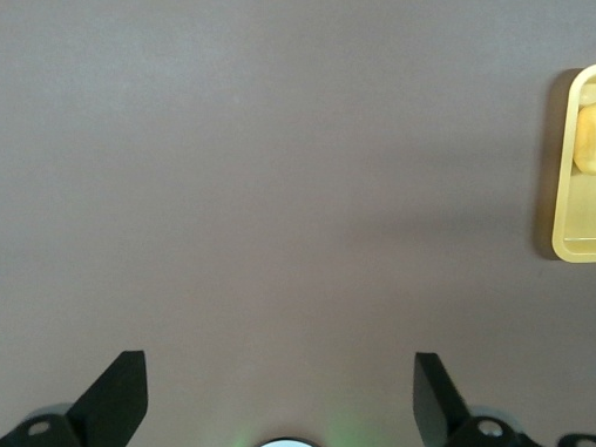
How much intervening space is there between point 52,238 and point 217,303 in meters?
0.243

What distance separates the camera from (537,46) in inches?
21.65

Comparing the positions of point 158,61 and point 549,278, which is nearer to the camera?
point 158,61

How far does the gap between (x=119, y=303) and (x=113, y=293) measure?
1.6 centimetres

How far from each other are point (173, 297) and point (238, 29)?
1.214ft

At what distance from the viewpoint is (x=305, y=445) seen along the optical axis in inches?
27.45

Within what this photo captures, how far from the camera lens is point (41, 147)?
599 millimetres

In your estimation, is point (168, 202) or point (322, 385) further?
point (322, 385)

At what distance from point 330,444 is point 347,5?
62.6cm

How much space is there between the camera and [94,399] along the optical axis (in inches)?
4.89

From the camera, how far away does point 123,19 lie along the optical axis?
0.554m

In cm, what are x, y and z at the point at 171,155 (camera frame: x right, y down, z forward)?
(-16.5, -8.9, 59.7)

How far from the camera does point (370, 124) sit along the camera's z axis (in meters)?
0.580

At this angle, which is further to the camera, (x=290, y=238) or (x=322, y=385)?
(x=322, y=385)

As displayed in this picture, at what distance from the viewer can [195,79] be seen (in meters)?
0.570

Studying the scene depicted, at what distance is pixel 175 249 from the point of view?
0.630 meters

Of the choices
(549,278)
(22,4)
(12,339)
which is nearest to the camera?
(22,4)

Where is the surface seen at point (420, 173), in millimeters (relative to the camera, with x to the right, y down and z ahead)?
(162, -67, 594)

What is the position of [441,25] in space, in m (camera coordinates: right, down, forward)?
(0.177, -0.245, 0.547)

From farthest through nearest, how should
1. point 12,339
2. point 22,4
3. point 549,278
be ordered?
point 12,339 → point 549,278 → point 22,4

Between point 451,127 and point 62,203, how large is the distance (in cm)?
52.6

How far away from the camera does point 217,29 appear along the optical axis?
554 millimetres

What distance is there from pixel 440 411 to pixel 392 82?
50.8 cm
